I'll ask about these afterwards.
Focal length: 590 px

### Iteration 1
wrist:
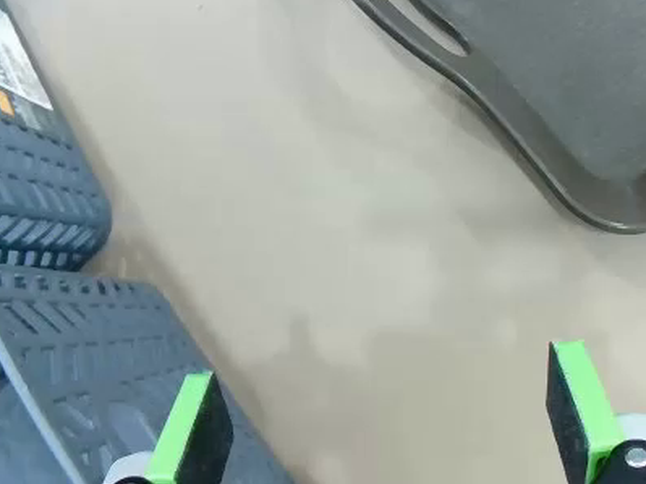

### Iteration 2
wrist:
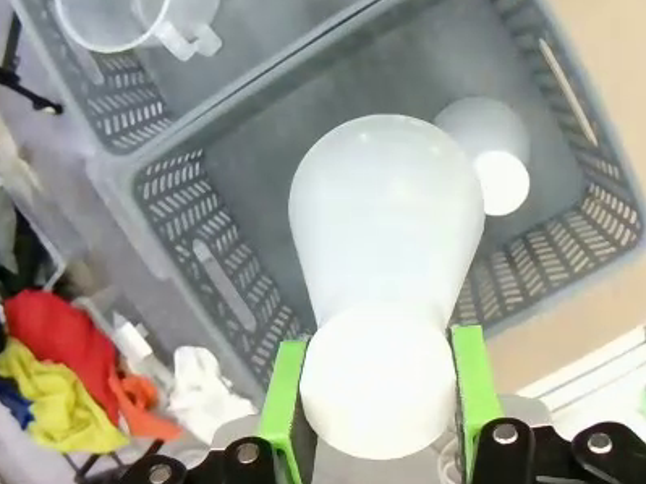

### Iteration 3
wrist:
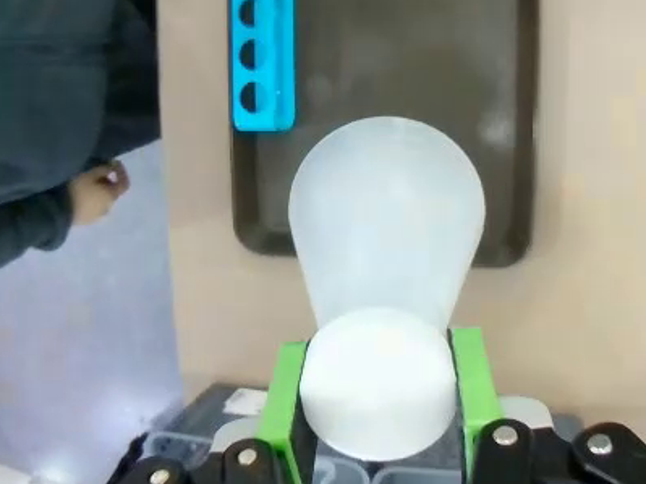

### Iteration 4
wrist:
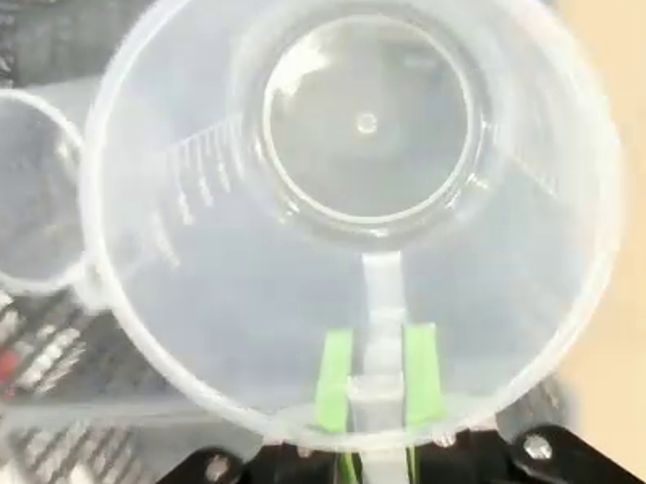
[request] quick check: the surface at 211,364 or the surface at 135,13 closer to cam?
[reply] The surface at 211,364.
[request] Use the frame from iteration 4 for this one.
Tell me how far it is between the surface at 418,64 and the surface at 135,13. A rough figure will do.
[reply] 21cm.
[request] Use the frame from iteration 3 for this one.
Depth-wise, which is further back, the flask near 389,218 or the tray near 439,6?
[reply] The tray.
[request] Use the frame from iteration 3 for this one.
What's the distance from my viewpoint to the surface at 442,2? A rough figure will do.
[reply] 50cm.
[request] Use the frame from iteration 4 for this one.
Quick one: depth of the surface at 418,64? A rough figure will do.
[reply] 18cm.
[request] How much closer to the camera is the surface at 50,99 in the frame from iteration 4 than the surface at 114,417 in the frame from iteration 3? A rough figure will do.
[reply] 167cm.
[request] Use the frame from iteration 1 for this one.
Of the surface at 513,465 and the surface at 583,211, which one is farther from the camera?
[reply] The surface at 513,465.
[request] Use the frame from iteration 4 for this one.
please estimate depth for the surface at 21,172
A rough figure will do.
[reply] 29cm.
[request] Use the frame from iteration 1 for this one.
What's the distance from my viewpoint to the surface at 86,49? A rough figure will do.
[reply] 29cm.
